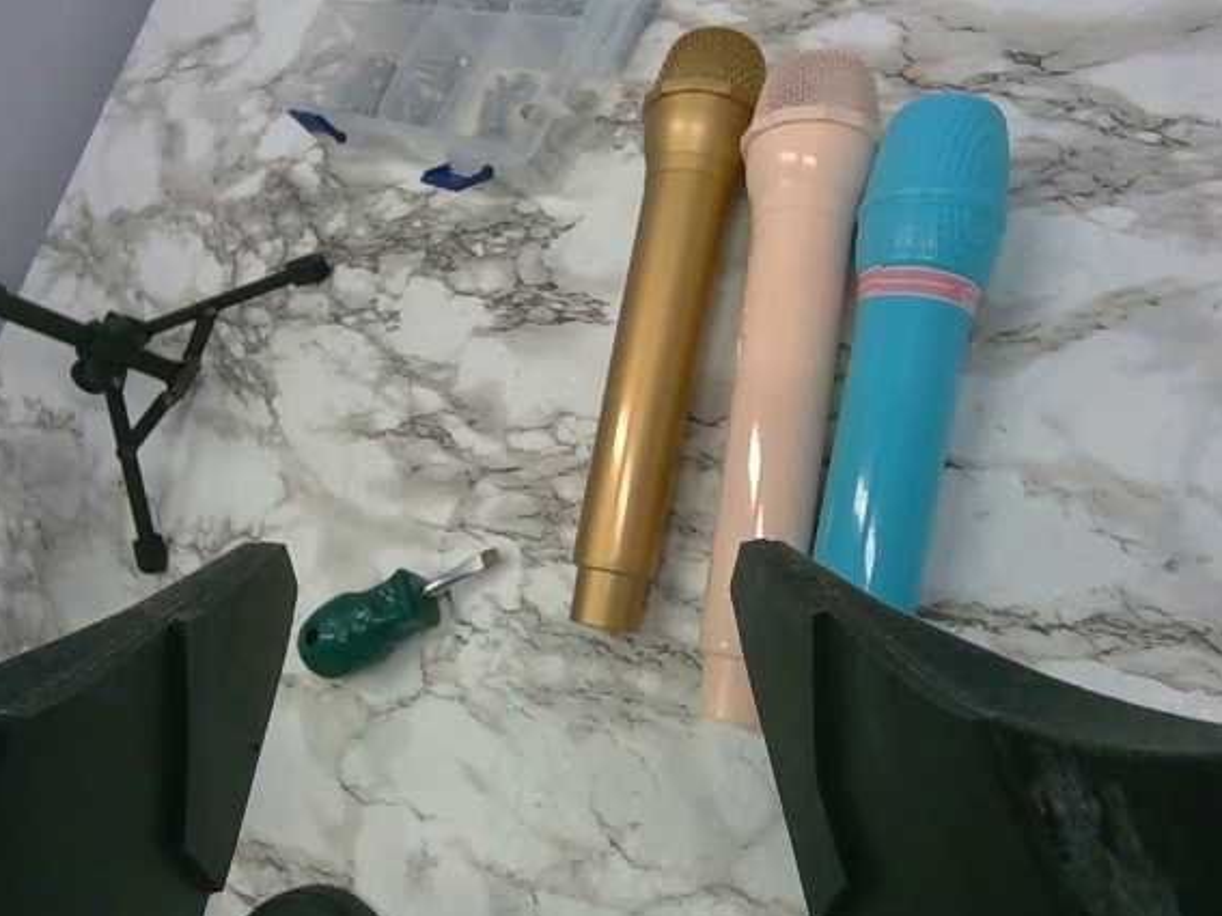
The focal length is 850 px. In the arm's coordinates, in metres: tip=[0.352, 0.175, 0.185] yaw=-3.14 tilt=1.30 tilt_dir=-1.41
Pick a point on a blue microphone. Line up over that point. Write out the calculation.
Blue microphone: pixel (932, 218)
Spot straight below the gripper: (788, 669)
Error right in the image ≈ 0.073 m
Error up in the image ≈ 0.124 m
Image right, in the arm's axes = (cos(yaw), sin(yaw)) = (cos(-3.14), sin(-3.14)) = (-1.000, -0.002)
Image up, in the arm's axes = (-sin(yaw), cos(yaw)) = (0.002, -1.000)
Move = error right × image right + error up × image up = 0.073 × (-1.000, -0.002) + 0.124 × (0.002, -1.000) = (-0.073, -0.124) m
Goal = tip + move = (0.352, 0.175) + (-0.073, -0.124) = (0.279, 0.051) m
Distance to move = √((-0.073)² + (-0.124)²) = 0.144 m
Lined up before the move (within 0.02 m)? 0.144 ≥ 0.02, so no
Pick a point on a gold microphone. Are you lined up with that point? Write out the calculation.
Gold microphone: pixel (701, 102)
Spot straight below the gripper: (788, 669)
Error right in the image ≈ 0.006 m (as if seen from straight overhead; perspective puts the point's pixel left of the landing spot)
Error up in the image ≈ 0.201 m
Image right, in the arm's axes = (cos(yaw), sin(yaw)) = (cos(-3.14), sin(-3.14)) = (-1.000, -0.002)
Image up, in the arm's axes = (-sin(yaw), cos(yaw)) = (0.002, -1.000)
Move = error right × image right + error up × image up = 0.006 × (-1.000, -0.002) + 0.201 × (0.002, -1.000) = (-0.006, -0.201) m
Goal = tip + move = (0.352, 0.175) + (-0.006, -0.201) = (0.346, -0.026) m
Distance to move = √((-0.006)² + (-0.201)²) = 0.201 m
Lined up (within 0.02 m)? 0.201 ≥ 0.02, so no
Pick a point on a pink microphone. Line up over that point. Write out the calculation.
Pink microphone: pixel (811, 134)
Spot straight below the gripper: (788, 669)
Error right in the image ≈ 0.043 m
Error up in the image ≈ 0.167 m
Image right, in the arm's axes = (cos(yaw), sin(yaw)) = (cos(-3.14), sin(-3.14)) = (-1.000, -0.002)
Image up, in the arm's axes = (-sin(yaw), cos(yaw)) = (0.002, -1.000)
Move = error right × image right + error up × image up = 0.043 × (-1.000, -0.002) + 0.167 × (0.002, -1.000) = (-0.043, -0.167) m
Goal = tip + move = (0.352, 0.175) + (-0.043, -0.167) = (0.309, 0.008) m
Distance to move = √((-0.043)² + (-0.167)²) = 0.172 m
Lined up before the move (within 0.02 m)? 0.172 ≥ 0.02, so no
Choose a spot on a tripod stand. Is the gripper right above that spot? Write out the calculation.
Tripod stand: pixel (113, 343)
Spot straight below the gripper: (788, 669)
Error right in the image ≈ -0.323 m
Error up in the image ≈ 0.189 m
Image right, in the arm's axes = (cos(yaw), sin(yaw)) = (cos(-3.14), sin(-3.14)) = (-1.000, -0.002)
Image up, in the arm's axes = (-sin(yaw), cos(yaw)) = (0.002, -1.000)
Move = error right × image right + error up × image up = -0.323 × (-1.000, -0.002) + 0.189 × (0.002, -1.000) = (0.323, -0.188) m
Goal = tip + move = (0.352, 0.175) + (0.323, -0.188) = (0.675, -0.013) m
Distance to move = √(0.323² + (-0.188)²) = 0.374 m
Lined up (within 0.02 m)? 0.374 ≥ 0.02, so no
